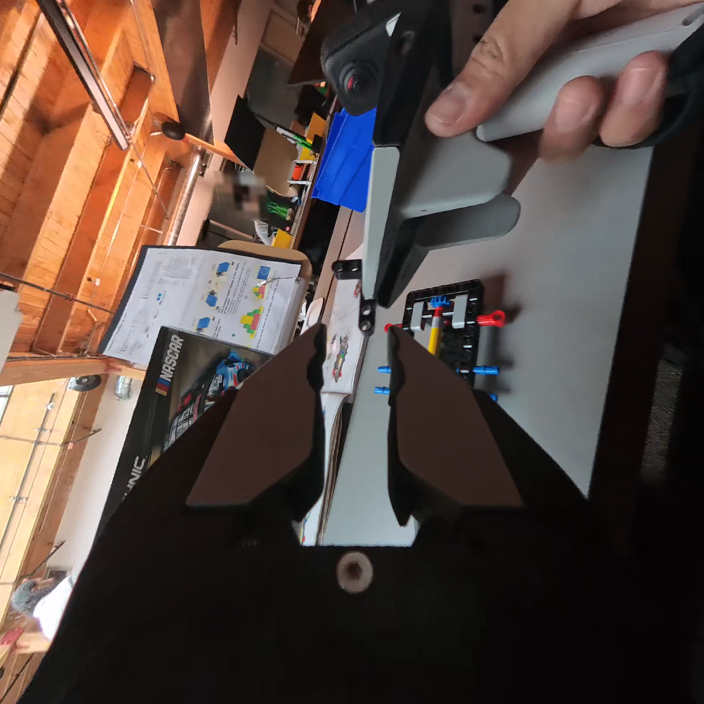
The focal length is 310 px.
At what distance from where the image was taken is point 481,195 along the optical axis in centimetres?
12.5

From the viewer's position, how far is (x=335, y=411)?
0.38 meters

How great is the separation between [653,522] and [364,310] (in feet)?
0.44

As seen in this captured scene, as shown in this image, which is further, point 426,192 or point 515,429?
point 426,192

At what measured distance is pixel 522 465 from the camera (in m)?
0.07

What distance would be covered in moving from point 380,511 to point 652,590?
0.603ft

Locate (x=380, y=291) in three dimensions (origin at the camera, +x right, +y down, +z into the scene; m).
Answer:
(0.015, -0.031, 0.156)

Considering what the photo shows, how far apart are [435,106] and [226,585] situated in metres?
0.17

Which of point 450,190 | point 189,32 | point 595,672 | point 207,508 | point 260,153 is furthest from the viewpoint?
point 189,32

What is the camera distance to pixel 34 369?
12.226 ft

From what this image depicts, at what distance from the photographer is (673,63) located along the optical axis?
10.6cm

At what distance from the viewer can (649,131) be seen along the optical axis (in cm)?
12.0

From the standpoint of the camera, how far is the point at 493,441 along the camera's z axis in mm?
76

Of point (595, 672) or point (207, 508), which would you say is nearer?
point (595, 672)

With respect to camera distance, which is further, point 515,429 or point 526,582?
point 515,429

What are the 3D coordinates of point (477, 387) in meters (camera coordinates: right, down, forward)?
(0.081, 0.022, 0.197)

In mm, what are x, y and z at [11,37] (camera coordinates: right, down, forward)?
(-2808, -2608, 2667)

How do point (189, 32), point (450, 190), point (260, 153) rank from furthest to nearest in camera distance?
1. point (189, 32)
2. point (260, 153)
3. point (450, 190)

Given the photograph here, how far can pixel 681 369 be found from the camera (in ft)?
0.36

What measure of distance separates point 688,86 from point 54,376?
224.50 inches

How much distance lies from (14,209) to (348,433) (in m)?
5.20

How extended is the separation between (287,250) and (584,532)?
71.1cm

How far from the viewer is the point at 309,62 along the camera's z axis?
0.87 m
